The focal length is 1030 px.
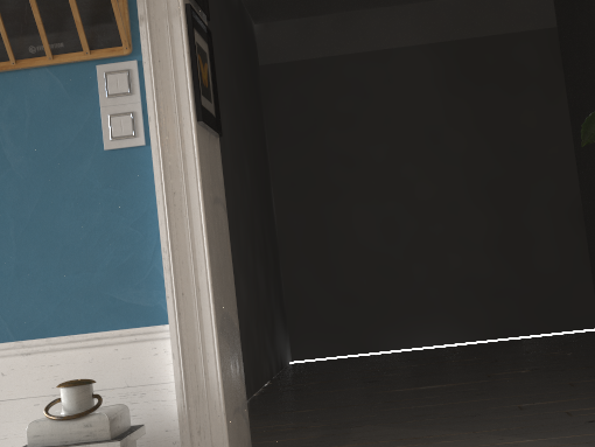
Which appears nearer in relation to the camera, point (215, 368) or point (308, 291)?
point (215, 368)

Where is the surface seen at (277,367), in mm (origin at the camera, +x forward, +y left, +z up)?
(7920, 154, -1090)

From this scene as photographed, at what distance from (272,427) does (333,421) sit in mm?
293

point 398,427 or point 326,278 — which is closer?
point 398,427

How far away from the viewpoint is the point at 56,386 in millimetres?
2821

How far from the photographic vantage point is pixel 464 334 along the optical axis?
8.87 meters

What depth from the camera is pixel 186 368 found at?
9.78 ft

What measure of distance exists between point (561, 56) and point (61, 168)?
662 centimetres

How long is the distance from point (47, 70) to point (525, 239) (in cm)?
640

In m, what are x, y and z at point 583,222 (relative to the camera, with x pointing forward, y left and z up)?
(8.82, -2.45, 0.01)

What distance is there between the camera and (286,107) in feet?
29.9

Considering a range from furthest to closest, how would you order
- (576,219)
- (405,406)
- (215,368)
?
(576,219) > (405,406) > (215,368)

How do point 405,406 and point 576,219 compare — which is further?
point 576,219

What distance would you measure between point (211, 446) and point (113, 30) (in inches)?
49.4

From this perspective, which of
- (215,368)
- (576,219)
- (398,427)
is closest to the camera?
(215,368)

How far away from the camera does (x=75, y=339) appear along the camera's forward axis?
9.94 feet

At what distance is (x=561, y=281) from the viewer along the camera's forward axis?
8.82 m

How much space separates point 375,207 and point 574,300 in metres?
1.87

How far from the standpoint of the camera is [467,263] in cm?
890

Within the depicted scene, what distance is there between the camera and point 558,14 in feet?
28.8

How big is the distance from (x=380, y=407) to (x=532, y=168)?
4.22 metres

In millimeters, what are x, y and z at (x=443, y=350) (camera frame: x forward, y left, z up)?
(8301, -1173, -1016)

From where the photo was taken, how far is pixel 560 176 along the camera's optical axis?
29.1 feet
